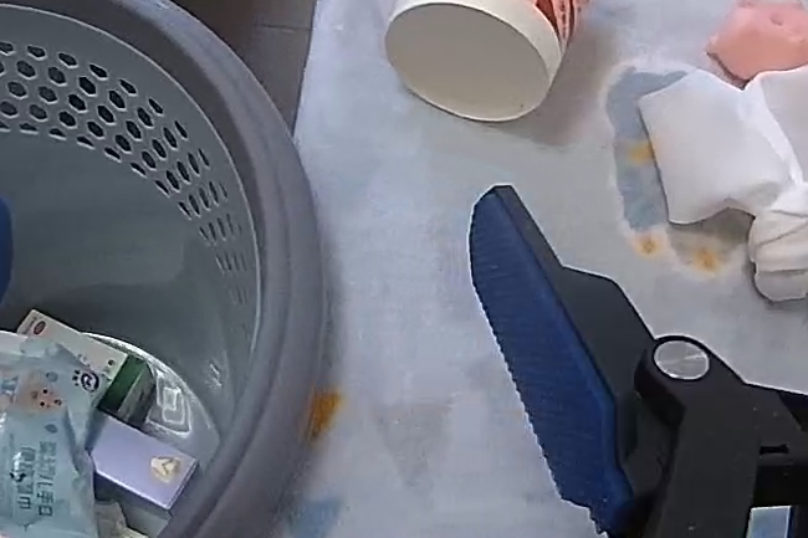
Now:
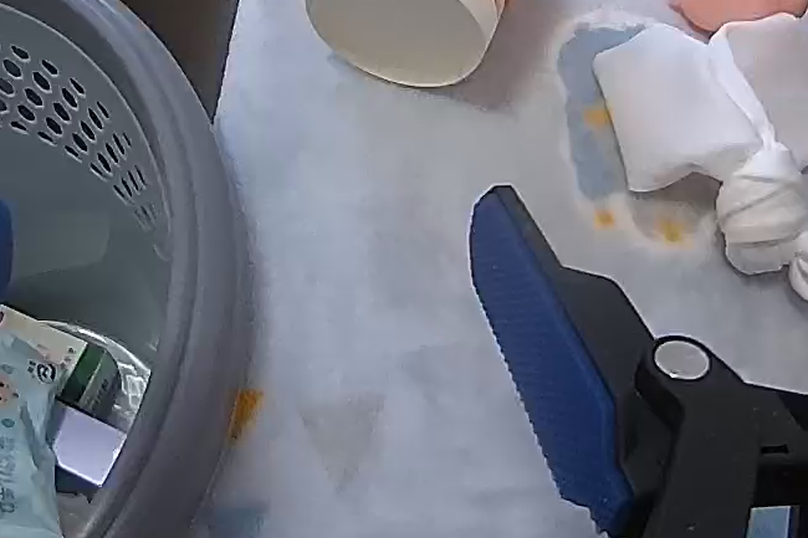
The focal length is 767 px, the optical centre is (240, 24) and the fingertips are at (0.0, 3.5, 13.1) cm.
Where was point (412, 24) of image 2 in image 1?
[485, 63]
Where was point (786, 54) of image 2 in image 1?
out of view
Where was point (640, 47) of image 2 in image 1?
[683, 91]
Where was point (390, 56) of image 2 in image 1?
[461, 91]
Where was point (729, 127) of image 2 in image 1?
[762, 166]
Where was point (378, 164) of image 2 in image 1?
[445, 189]
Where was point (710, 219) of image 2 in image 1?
[742, 250]
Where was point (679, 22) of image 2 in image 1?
[716, 69]
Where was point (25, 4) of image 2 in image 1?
[107, 23]
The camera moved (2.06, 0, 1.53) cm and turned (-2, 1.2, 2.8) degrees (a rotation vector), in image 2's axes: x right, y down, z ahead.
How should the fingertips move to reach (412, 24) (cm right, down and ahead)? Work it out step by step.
Match in image 1: (485, 63)
Lens distortion: too large to triangulate
Depth by eye ≈ 20.5 cm
Right of the camera = (x − centre x) × depth / focal length = (412 − 240) × 20.5 / 767 = 4.6 cm
Down from the camera = (y − centre y) × depth / focal length = (24 − 24) × 20.5 / 767 = 0.0 cm
From the fingertips = (right, down, depth) − fingertips = (4.6, 0.0, 20.5) − (0.0, 3.5, 13.1) = (4.6, -3.5, 7.4) cm
Would the fingertips close on that exact spot? no
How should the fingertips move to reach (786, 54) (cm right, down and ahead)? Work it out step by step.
Match in image 1: out of view, so can't triangulate
Depth by eye ≈ 19.6 cm
Right of the camera ≈ 17.1 cm
Down from the camera ≈ 0.9 cm
From the fingertips = (right, down, depth) − fingertips = (17.1, 0.9, 19.6) − (0.0, 3.5, 13.1) = (17.1, -2.6, 6.5) cm
Would the fingertips close on that exact spot? no
